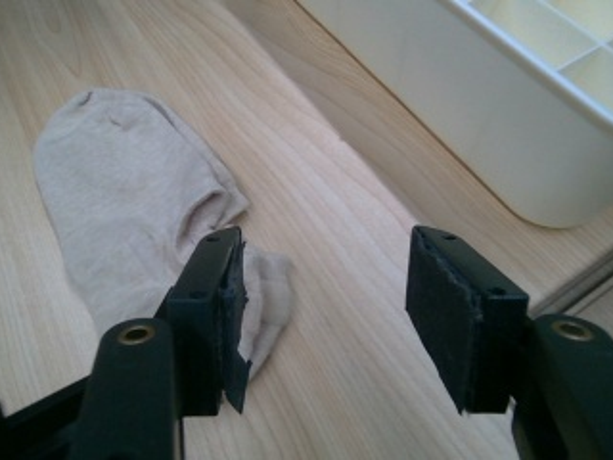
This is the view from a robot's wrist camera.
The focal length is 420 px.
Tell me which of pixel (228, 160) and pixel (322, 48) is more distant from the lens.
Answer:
pixel (322, 48)
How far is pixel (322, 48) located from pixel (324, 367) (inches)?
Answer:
7.6
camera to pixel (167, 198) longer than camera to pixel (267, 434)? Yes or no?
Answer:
yes
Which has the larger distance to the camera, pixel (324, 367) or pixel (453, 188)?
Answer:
pixel (453, 188)
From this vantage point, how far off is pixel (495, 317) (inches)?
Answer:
2.8
